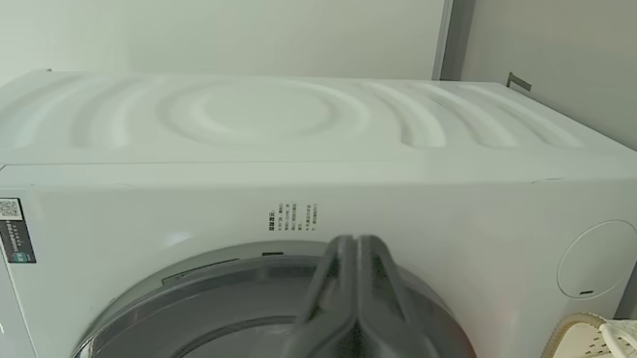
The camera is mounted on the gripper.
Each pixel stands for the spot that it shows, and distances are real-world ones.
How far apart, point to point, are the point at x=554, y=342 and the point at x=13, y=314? Best guess: 44.2 centimeters.
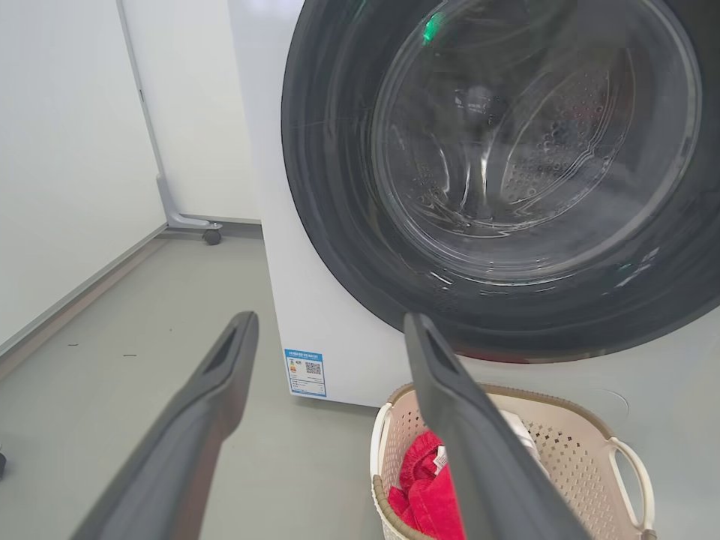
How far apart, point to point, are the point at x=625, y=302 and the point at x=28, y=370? Best guess: 103.7 centimeters.
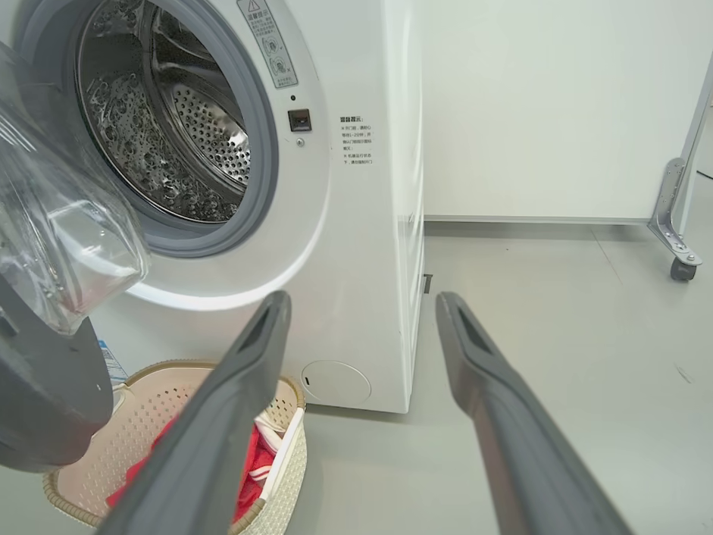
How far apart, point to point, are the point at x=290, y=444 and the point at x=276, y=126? Best guess: 33.3 centimeters.
